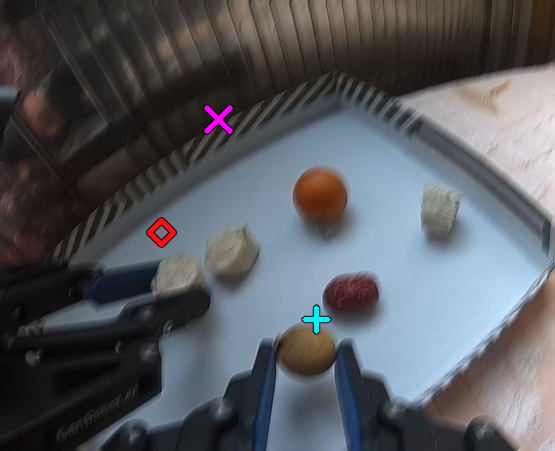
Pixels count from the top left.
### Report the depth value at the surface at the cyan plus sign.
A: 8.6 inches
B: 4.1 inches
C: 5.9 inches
C

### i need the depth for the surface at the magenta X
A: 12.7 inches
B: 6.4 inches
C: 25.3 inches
A

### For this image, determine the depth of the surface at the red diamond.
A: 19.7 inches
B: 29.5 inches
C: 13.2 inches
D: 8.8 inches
D

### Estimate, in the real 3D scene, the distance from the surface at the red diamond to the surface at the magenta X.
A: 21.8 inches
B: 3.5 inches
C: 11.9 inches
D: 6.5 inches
D

